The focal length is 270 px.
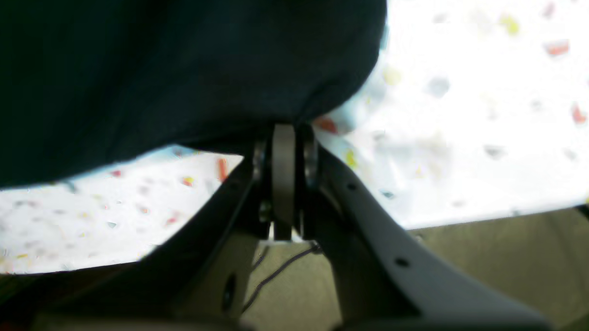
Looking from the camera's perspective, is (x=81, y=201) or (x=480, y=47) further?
(x=81, y=201)

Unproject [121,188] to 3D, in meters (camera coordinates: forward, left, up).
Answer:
(0.227, 0.150, -0.020)

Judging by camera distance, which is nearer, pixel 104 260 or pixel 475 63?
pixel 475 63

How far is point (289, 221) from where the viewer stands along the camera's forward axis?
0.099 meters

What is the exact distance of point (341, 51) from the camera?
0.448 feet

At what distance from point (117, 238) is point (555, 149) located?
1.091ft

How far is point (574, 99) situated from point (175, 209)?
10.40 inches

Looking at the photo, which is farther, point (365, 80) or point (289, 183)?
point (365, 80)

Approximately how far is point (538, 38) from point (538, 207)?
9.0 centimetres

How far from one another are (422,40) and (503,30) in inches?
1.45

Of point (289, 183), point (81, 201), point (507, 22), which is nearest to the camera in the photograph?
point (289, 183)

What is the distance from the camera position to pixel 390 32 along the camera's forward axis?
0.468 ft

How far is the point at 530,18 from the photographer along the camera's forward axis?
0.127 meters

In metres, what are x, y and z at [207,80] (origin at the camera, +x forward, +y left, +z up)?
(0.156, 0.051, 0.050)

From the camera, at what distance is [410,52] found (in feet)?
0.472

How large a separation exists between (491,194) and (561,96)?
5.9 cm

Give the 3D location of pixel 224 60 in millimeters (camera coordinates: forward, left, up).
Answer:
(151, 40, 60)

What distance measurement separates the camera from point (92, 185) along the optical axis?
9.27 inches

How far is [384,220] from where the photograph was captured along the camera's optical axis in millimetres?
69

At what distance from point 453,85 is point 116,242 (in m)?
0.299

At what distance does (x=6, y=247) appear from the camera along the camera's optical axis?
0.981 feet

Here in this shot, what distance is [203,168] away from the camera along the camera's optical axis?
201mm

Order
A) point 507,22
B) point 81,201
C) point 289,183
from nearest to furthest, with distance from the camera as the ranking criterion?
1. point 289,183
2. point 507,22
3. point 81,201
